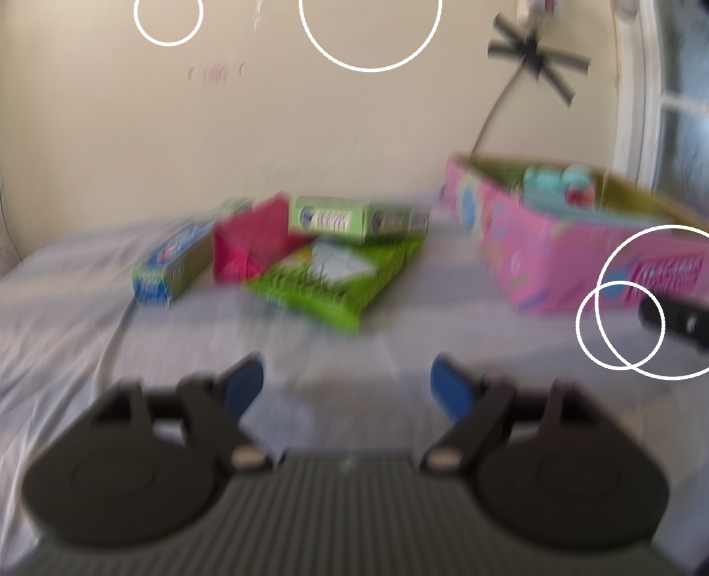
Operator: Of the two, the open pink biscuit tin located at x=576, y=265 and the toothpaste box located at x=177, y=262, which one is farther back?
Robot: the toothpaste box
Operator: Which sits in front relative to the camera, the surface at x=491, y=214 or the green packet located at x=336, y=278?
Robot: the green packet located at x=336, y=278
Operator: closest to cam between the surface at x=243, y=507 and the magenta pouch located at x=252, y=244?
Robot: the surface at x=243, y=507
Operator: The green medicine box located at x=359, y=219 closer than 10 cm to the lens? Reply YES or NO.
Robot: NO
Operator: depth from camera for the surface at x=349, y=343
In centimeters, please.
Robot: 18.7 cm
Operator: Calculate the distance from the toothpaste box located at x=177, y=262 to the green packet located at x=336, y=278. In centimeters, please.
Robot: 12.8 cm
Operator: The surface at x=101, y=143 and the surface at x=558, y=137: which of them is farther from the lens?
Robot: the surface at x=558, y=137
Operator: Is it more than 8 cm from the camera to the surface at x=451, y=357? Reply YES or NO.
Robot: YES
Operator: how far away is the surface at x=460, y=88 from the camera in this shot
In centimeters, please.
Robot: 38.6 cm
